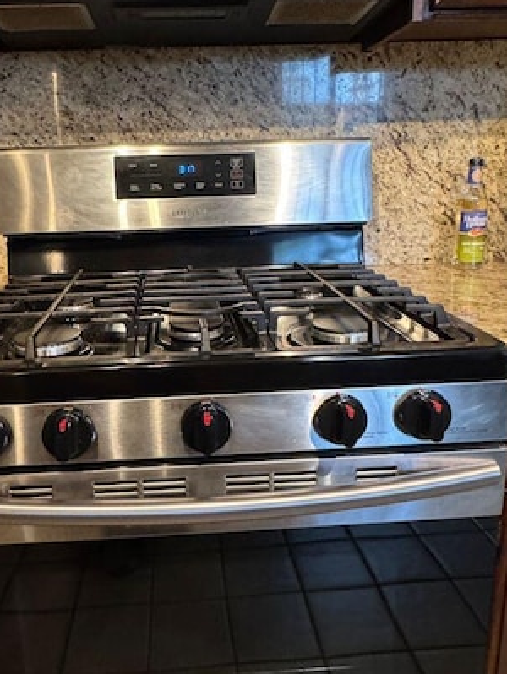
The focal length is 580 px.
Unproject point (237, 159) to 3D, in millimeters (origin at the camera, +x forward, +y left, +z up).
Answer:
(1293, 42, 405)

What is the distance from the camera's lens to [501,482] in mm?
900

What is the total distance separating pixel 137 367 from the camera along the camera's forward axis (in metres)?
0.78

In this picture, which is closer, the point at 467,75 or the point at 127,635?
the point at 127,635

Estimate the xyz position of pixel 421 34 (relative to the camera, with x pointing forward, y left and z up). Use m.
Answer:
(1.30, -0.37, 0.68)

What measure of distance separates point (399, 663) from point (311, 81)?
1.20 meters

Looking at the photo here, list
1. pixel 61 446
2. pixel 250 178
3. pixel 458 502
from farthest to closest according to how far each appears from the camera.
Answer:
pixel 250 178 > pixel 458 502 > pixel 61 446

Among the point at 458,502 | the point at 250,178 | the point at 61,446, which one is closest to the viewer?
the point at 61,446

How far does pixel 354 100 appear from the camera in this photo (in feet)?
4.58

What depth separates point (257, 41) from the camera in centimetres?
132

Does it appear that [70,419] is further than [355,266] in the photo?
No

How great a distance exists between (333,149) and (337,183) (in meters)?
0.08

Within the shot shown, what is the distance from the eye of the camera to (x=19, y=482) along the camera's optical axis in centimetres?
78

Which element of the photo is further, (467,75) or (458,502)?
(467,75)

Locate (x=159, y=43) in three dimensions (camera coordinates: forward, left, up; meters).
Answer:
(1.29, 0.22, 0.68)

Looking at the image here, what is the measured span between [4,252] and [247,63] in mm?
738

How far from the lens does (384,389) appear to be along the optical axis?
83 centimetres

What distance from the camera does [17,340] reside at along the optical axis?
0.89 metres

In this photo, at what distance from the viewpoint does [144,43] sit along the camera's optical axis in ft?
4.22

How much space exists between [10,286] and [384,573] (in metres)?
0.93

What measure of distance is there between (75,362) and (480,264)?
1058 mm

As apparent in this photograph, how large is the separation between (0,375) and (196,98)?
2.89 feet

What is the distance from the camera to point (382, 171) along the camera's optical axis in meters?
1.43
